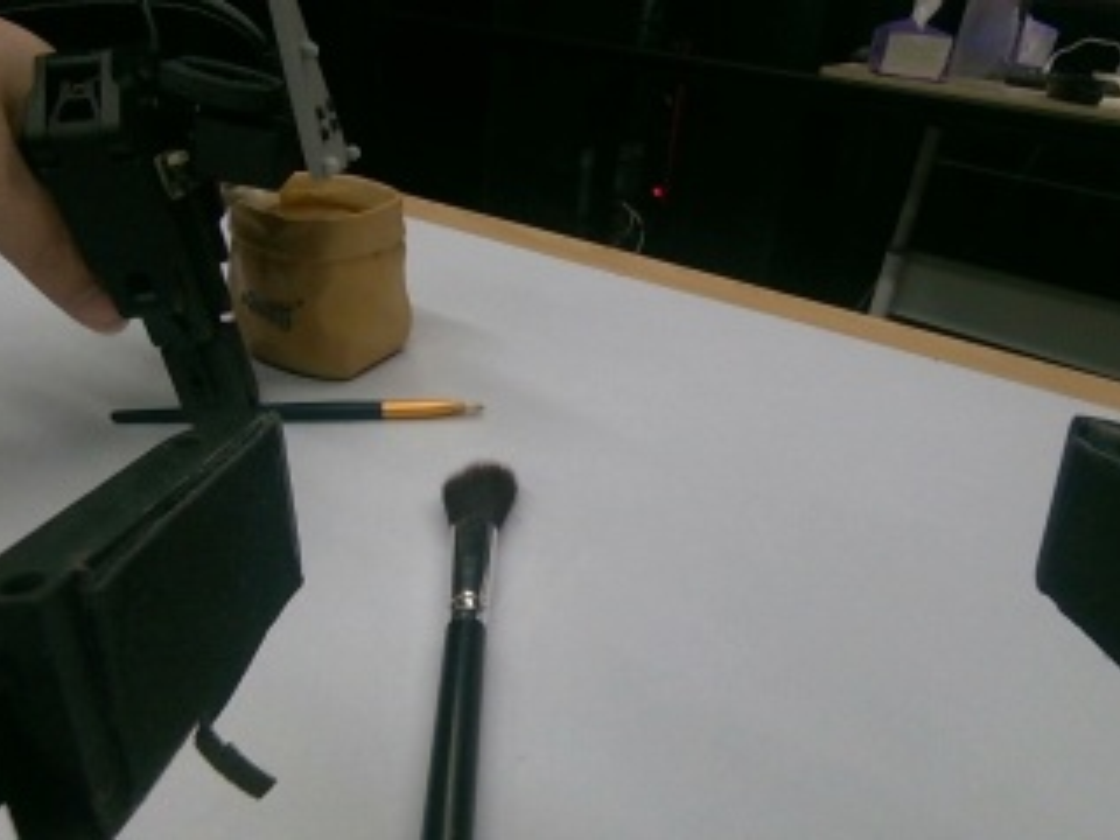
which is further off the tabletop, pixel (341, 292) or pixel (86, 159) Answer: pixel (86, 159)
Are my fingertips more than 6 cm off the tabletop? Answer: yes
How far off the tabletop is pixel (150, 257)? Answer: 8.2 cm
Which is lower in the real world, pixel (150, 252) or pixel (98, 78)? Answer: pixel (150, 252)
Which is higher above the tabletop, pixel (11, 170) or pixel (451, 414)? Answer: pixel (11, 170)
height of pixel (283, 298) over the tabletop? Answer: 3.9 cm
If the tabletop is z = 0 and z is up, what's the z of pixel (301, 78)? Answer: 13.7 cm
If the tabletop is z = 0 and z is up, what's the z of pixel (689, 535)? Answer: 0.0 cm
